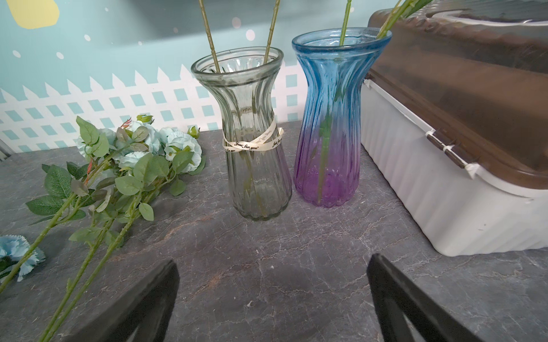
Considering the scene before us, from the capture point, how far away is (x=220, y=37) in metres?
0.453

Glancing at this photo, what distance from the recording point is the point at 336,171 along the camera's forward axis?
27.5cm

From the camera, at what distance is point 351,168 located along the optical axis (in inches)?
10.96

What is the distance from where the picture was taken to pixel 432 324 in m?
0.060

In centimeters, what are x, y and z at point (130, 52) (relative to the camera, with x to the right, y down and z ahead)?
(-33.6, -25.5, 46.3)

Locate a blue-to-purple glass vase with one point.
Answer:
(325, 103)

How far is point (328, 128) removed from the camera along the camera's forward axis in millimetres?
247

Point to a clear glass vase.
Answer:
(251,148)

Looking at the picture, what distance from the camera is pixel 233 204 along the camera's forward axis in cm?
31.9

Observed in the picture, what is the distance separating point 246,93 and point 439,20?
0.250m

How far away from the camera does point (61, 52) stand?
457mm

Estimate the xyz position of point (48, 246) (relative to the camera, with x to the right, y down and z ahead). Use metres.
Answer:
(-0.371, 0.127, 0.322)

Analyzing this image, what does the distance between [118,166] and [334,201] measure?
402 mm

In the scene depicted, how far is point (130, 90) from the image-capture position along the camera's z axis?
1.684 ft

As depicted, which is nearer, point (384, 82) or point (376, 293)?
point (376, 293)

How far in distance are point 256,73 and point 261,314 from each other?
0.809ft

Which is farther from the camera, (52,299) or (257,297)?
(52,299)

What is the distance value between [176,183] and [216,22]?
1.142ft

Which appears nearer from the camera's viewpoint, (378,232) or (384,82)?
(378,232)
